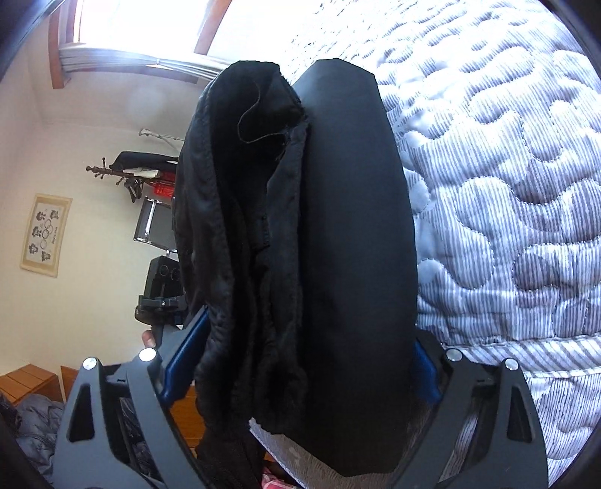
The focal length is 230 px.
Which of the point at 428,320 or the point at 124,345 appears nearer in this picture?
the point at 428,320

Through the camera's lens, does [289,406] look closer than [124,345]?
Yes

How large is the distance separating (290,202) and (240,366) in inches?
2.74

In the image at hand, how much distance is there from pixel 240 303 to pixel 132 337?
9.385ft

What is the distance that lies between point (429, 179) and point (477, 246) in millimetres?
37

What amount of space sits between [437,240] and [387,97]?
9.3cm

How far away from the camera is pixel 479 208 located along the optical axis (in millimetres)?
71

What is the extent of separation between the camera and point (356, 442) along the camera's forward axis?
0.256 ft

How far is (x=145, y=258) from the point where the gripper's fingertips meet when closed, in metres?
2.721

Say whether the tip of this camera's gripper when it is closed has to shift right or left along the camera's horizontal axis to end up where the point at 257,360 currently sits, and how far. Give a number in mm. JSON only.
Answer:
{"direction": "left", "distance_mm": 20}

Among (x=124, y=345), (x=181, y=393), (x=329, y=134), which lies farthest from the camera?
(x=124, y=345)

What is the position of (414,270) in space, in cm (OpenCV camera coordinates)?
(4.1, 0.8, 7.8)

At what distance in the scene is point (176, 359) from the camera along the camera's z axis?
69 mm

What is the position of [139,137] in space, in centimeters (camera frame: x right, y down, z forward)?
(-209.4, -142.5, 215.3)

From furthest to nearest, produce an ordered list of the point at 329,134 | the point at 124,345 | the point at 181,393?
the point at 124,345, the point at 329,134, the point at 181,393

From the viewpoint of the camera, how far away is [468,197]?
0.074 m

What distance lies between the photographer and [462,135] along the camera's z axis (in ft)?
0.241

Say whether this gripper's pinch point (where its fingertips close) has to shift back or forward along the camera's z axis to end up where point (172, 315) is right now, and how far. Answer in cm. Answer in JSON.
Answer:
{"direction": "forward", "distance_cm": 21.4}

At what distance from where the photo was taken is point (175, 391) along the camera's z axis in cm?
6.1

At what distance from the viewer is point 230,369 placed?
0.082 meters

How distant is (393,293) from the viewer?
0.077 metres

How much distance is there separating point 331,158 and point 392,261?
45 mm

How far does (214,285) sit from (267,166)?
2.18 inches

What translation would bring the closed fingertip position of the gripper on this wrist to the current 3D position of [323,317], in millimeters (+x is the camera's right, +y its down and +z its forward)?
(7, -10, -43)

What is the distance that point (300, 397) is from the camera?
8.5 cm

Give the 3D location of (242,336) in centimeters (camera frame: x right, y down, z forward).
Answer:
(-2.4, 3.5, 8.6)
